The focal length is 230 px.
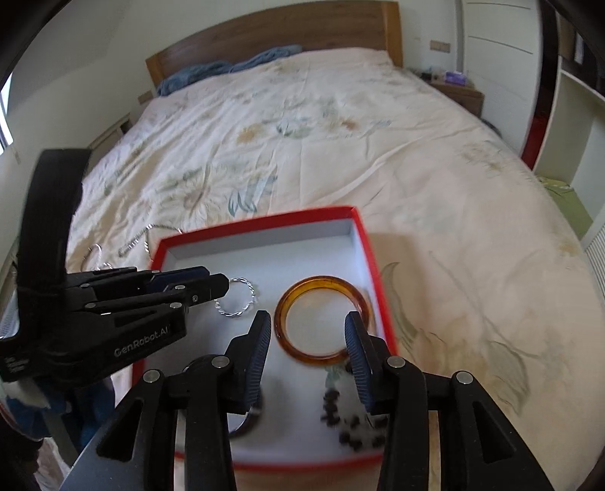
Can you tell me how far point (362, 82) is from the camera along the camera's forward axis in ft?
2.206

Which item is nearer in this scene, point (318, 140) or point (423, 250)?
point (423, 250)

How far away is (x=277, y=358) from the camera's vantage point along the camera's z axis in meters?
0.173

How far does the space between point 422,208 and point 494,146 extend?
265 mm

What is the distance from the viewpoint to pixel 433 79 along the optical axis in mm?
1085

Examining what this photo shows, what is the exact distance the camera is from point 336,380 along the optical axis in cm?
15.5

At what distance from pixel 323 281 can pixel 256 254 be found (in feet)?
0.254

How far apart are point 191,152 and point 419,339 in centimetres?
54.1

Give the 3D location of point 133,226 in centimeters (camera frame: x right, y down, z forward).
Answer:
(-30.0, -3.8, 33.7)

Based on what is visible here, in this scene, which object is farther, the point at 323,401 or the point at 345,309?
the point at 345,309

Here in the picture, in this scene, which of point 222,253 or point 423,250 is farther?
point 222,253

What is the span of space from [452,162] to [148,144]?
894mm

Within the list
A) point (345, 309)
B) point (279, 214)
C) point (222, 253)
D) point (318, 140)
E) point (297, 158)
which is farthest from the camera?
point (318, 140)

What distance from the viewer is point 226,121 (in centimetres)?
55.5

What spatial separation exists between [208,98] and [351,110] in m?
0.742

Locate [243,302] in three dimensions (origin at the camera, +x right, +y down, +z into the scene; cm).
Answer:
(-5.5, 5.2, 20.8)

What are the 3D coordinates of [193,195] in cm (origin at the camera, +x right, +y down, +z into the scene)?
(-17.0, -8.0, 33.5)

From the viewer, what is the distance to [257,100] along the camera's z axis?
637 mm

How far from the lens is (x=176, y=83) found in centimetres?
103.1

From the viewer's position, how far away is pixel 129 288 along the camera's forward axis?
140mm

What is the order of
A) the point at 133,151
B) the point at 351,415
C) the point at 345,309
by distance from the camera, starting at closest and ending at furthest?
1. the point at 351,415
2. the point at 345,309
3. the point at 133,151

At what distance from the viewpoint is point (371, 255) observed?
176mm

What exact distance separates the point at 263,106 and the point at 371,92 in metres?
0.317
